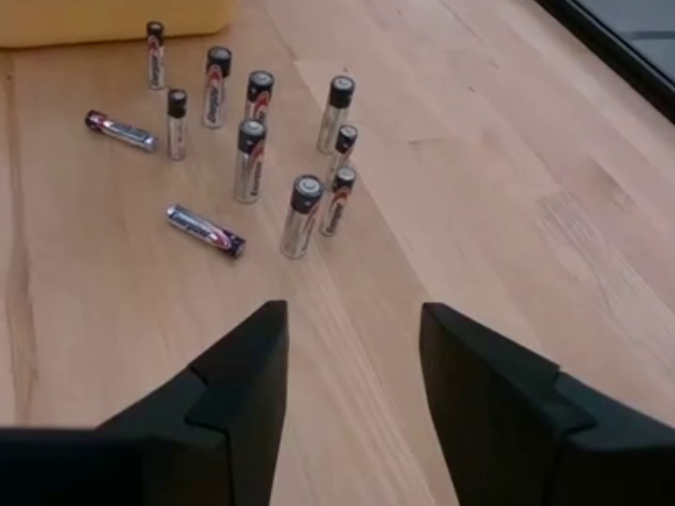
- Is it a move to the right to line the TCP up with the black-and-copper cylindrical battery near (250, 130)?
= no
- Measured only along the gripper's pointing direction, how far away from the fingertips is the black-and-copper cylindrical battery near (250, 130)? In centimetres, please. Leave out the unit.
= 16.6
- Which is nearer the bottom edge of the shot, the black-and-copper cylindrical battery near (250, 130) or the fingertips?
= the fingertips
